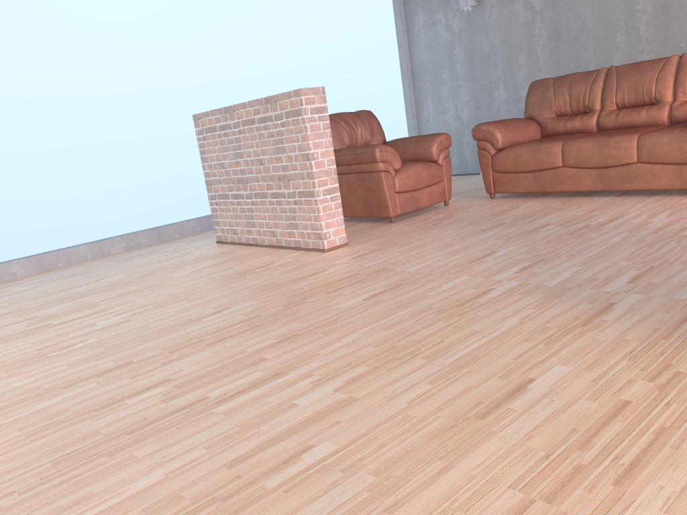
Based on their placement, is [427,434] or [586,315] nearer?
[427,434]

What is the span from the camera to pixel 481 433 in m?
1.46

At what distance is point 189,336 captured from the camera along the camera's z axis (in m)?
2.56

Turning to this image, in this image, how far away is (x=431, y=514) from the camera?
1.19 m

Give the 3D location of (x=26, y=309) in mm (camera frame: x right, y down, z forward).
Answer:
(-1894, 311, 3554)

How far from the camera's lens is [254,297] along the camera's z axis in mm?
3057

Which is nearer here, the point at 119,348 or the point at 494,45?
the point at 119,348

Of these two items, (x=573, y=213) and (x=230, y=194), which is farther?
(x=230, y=194)

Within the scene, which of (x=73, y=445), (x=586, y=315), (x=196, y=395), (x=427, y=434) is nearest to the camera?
(x=427, y=434)

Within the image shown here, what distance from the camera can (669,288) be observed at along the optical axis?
89.8 inches

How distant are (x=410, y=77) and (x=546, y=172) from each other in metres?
3.43

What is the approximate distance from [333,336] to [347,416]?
67cm

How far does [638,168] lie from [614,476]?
351 cm

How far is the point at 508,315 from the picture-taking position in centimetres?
225

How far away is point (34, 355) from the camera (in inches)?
103

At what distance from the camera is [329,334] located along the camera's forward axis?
2334 mm

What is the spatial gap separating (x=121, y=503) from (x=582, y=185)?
13.3 feet

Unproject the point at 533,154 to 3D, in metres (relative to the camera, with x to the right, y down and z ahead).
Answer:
(1.51, -0.82, 4.74)

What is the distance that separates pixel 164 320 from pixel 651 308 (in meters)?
2.11

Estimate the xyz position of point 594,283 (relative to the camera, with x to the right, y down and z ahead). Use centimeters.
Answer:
(105, 11, 248)

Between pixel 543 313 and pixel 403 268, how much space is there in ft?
3.54

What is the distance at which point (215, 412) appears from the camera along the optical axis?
1790 mm

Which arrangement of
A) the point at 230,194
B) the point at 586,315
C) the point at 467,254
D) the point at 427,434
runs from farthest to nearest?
the point at 230,194
the point at 467,254
the point at 586,315
the point at 427,434
